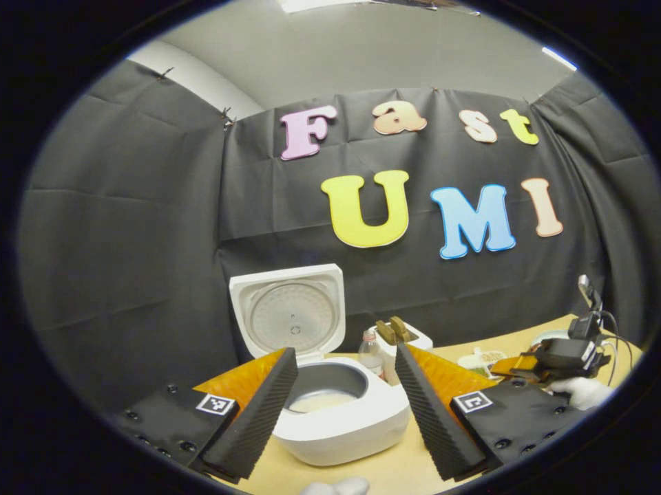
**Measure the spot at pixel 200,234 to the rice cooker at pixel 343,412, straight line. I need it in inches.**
35.7 in

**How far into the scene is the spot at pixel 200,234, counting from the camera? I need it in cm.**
84.5 cm

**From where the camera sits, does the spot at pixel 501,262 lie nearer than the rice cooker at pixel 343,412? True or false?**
False

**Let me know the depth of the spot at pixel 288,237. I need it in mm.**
912 mm

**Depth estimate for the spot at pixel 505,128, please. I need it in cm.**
69.5 cm

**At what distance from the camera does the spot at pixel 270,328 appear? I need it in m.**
0.469 m

